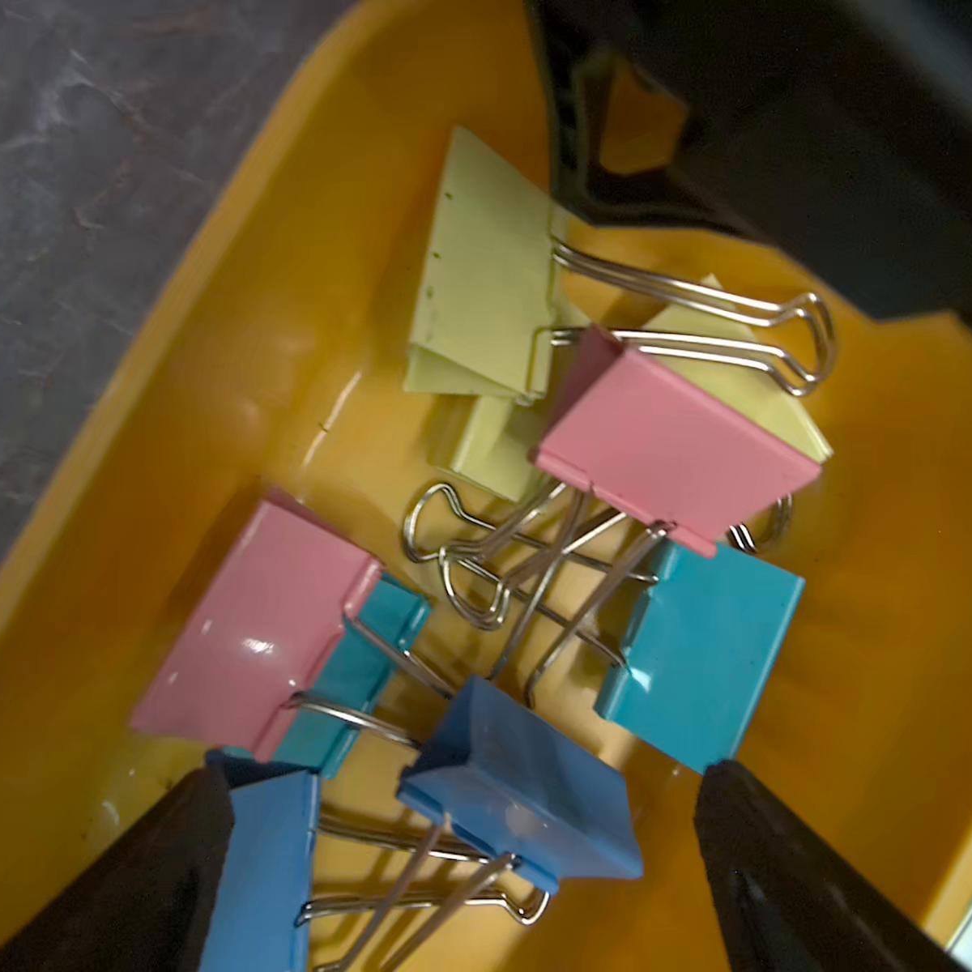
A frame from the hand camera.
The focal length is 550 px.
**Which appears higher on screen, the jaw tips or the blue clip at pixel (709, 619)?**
the blue clip at pixel (709, 619)

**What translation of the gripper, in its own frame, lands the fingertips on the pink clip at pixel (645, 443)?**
right by 1.5 inches / up by 1.6 inches / forward by 1.9 inches

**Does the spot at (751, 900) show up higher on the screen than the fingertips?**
no

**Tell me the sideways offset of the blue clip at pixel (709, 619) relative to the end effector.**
right by 2.4 inches

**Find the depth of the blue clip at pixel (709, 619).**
approximately 5.3 inches

